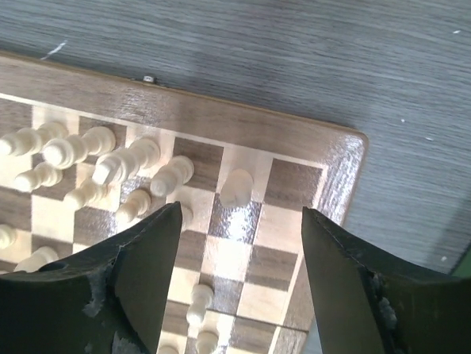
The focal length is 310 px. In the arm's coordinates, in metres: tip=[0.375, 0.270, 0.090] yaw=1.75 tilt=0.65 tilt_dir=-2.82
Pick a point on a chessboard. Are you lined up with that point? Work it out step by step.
Chessboard: pixel (243, 251)
Where the gripper would land if lowered straight down: (245, 197)
Gap right in the picture ~ -0.004 m
Gap up in the picture ~ -0.043 m
Picture right, in the arm's axes = (cos(yaw), sin(yaw)) = (cos(1.75), sin(1.75)) = (-0.178, 0.984)
Picture up, in the arm's axes = (-sin(yaw), cos(yaw)) = (-0.984, -0.178)
Move = gap right * picture right + gap up * picture up = -0.004 * (-0.178, 0.984) + (-0.043) * (-0.984, -0.178) = (0.043, 0.004) m
Target = tip + move = (0.375, 0.270) + (0.043, 0.004) = (0.418, 0.274) m
Length of the move = sqrt(0.043**2 + 0.004**2) = 0.043 m
Lined up (within 0.02 m)? 0.043 >= 0.02, so no
